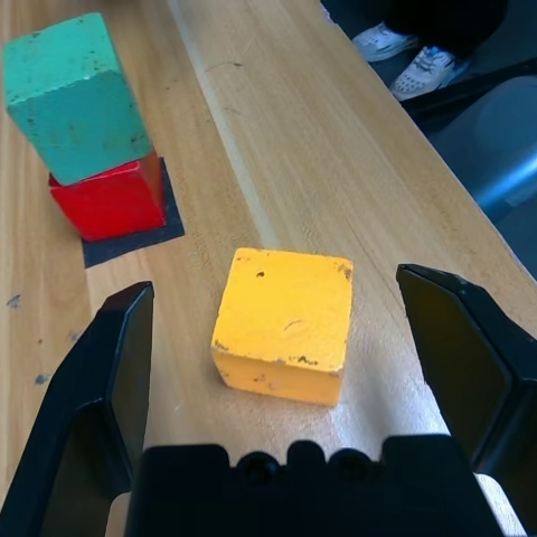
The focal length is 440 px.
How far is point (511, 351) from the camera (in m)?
0.08
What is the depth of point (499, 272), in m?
0.16
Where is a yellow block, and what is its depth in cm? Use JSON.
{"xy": [281, 319], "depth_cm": 13.6}
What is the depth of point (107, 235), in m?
0.20
